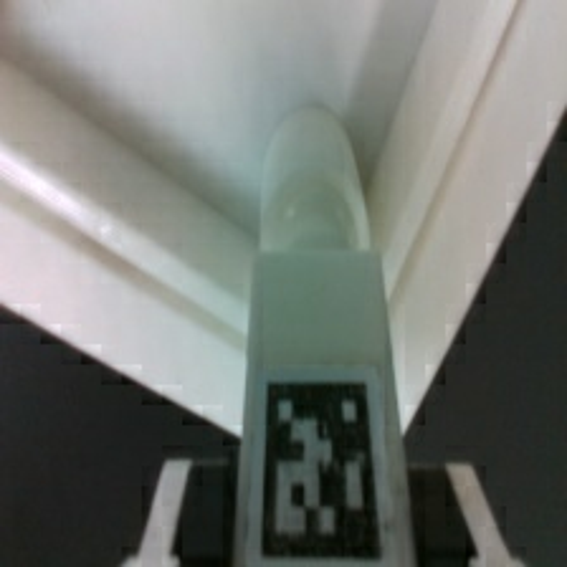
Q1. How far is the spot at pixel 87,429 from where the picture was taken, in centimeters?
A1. Estimated at 17.7 cm.

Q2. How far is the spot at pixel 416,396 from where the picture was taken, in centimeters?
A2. Estimated at 13.6 cm.

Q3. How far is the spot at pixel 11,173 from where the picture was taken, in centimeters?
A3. Estimated at 11.4 cm.

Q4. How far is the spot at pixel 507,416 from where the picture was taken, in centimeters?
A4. Estimated at 18.0 cm.

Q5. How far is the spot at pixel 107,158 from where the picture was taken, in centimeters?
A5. Estimated at 12.9 cm.

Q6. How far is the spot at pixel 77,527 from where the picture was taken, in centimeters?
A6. Estimated at 19.8 cm.

